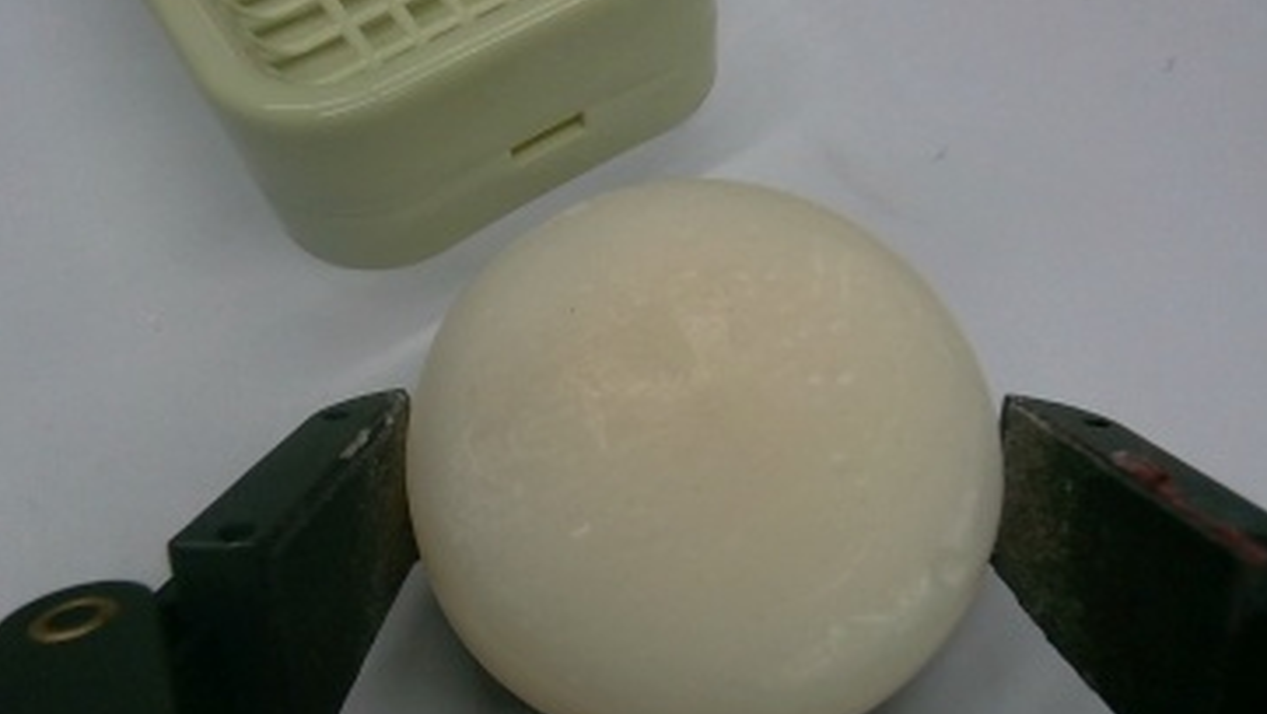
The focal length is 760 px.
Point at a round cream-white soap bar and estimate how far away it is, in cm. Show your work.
Position in the image: (705, 470)
Edge pixels: (407, 470), (999, 470)
Span in the image = 999 - 407 = 592 px
Real span: about 6.0 cm
Distance from the camera = focal length * real span / span in the image = 760 * 6.0 / 592 = 7.7 cm
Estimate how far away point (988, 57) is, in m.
0.145
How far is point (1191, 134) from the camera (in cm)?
13.7
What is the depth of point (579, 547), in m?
0.071
